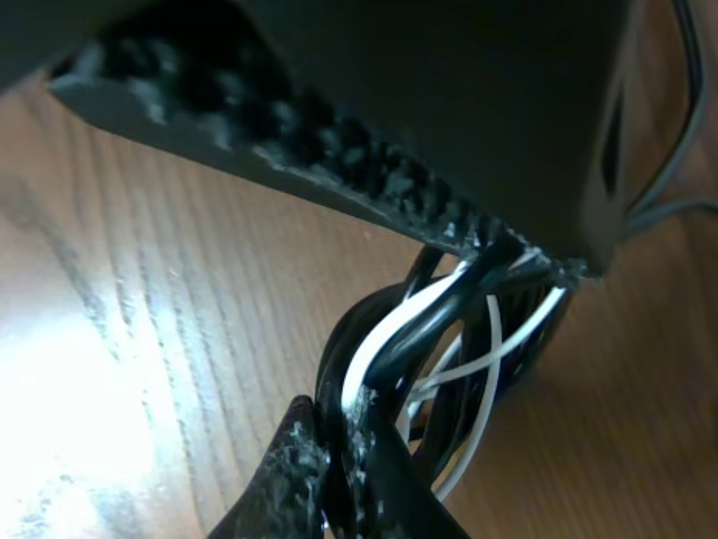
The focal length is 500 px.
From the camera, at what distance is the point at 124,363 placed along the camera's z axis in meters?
0.176

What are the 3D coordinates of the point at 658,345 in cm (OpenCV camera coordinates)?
(10.1, 2.6, 17.6)

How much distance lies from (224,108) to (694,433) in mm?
193

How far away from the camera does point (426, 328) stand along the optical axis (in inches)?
3.34

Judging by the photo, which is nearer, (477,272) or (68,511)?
(477,272)

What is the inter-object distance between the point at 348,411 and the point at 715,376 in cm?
15.2

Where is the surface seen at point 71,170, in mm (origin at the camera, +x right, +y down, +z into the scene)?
(-108, -37, 180)

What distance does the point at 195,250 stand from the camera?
0.178m

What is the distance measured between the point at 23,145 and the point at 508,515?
220 mm

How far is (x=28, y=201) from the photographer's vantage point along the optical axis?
0.179 metres

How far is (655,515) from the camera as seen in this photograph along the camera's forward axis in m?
0.172

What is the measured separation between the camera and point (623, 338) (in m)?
0.176

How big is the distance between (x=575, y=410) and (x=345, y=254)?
0.095m

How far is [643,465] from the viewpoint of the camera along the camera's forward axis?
0.569ft

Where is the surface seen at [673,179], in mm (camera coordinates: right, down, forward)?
(109, -31, 179)

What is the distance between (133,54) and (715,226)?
19.8cm

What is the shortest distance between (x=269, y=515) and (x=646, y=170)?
0.575ft

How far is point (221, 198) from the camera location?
179 millimetres

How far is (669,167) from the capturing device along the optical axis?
0.180 metres
